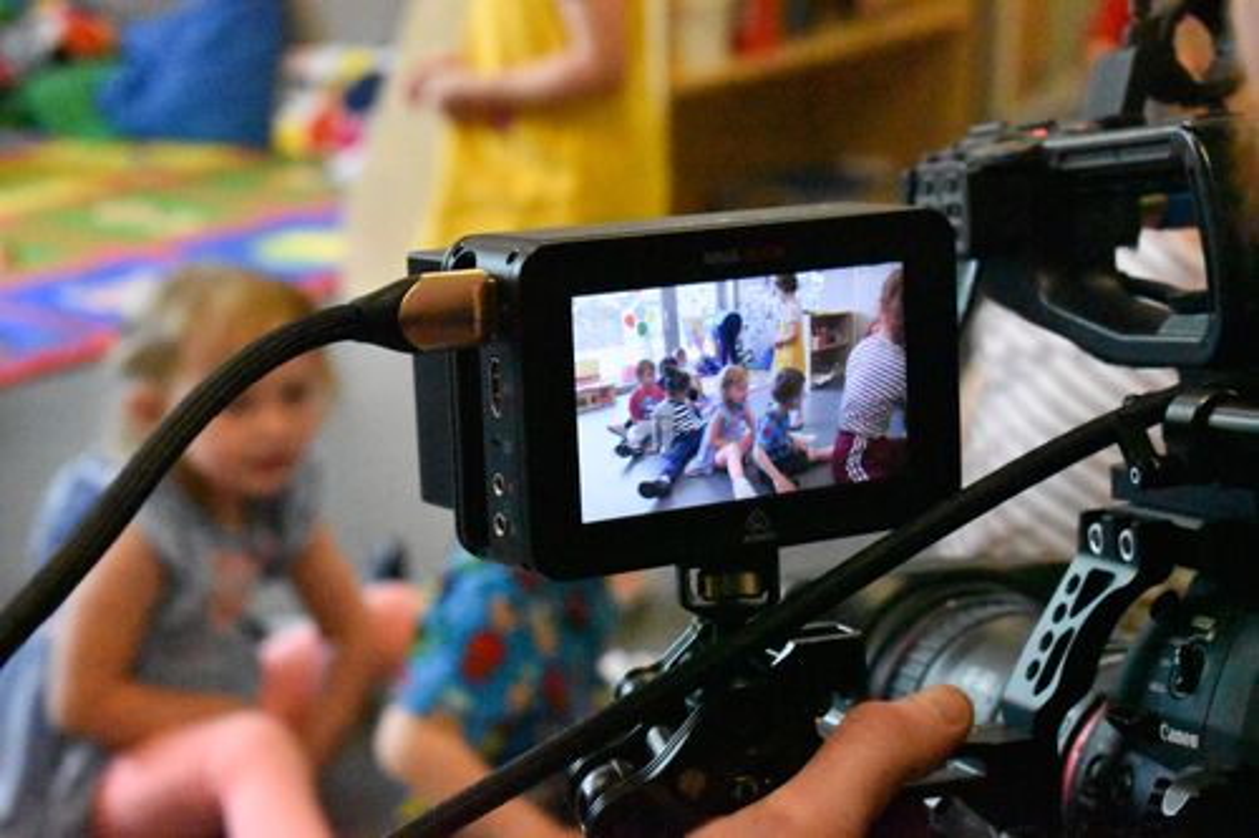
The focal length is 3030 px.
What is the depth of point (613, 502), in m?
0.96
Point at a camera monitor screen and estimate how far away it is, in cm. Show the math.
Location: (739, 388)
Edge pixels: (575, 421), (905, 356)
Apparent size = sqrt((905 - 575)^2 + (421 - 356)^2) = 336 px
Actual size: about 10.8 cm
Depth = focal length * actual size / apparent size = 3030 * 10.8 / 336 = 97.4 cm
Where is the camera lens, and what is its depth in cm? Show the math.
Location: (948, 630)
Edge pixels: (867, 642), (1038, 615)
Apparent size = sqrt((1038 - 867)^2 + (642 - 615)^2) = 173 px
Actual size: about 6.6 cm
Depth = focal length * actual size / apparent size = 3030 * 6.6 / 173 = 115.6 cm
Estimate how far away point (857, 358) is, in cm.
99.0
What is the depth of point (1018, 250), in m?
1.12
